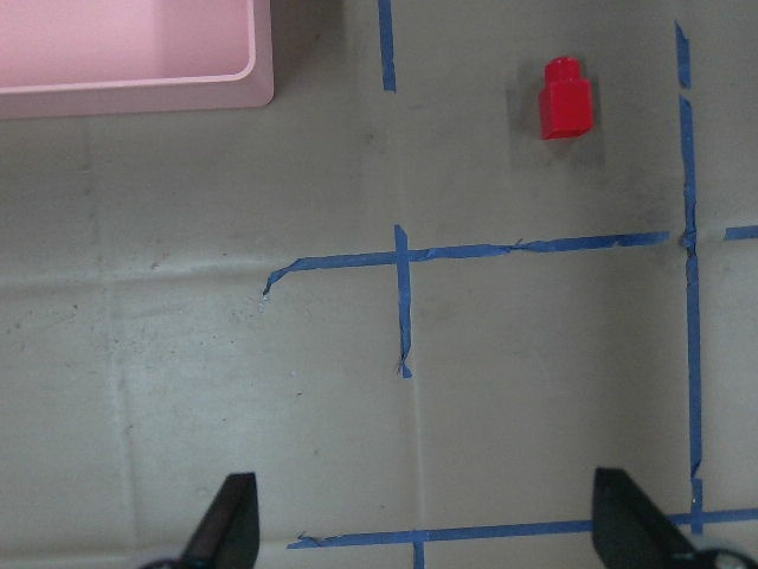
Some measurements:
[request] In the wrist camera, up or down from the end effector centerline, how far is the red block seen at (566,94)?
A) down 172 millimetres
B) up 172 millimetres
[reply] B
[request] need to line the fingers up with the red block seen at (566,94), which way, left or right?
A) right
B) left
[reply] A
